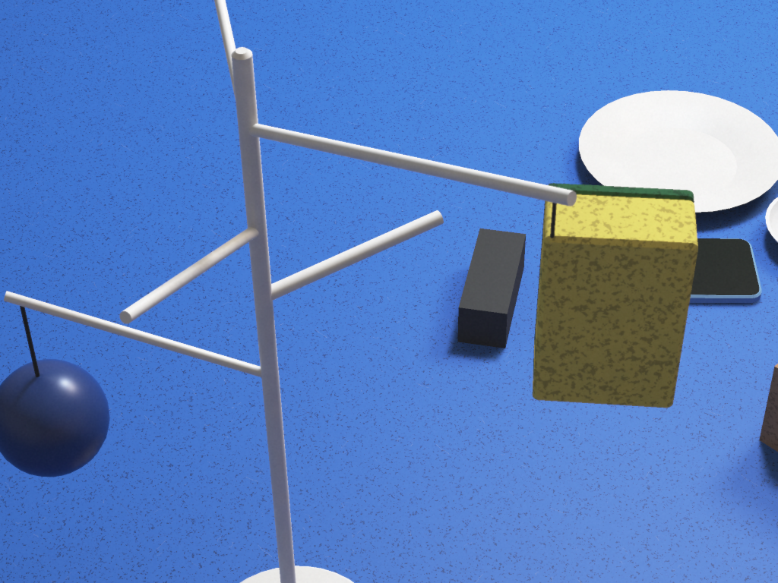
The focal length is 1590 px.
The sponge located at (614, 295) measures 6.2 centimetres across.
The true width of the block located at (491, 288) is 4.1 centimetres.
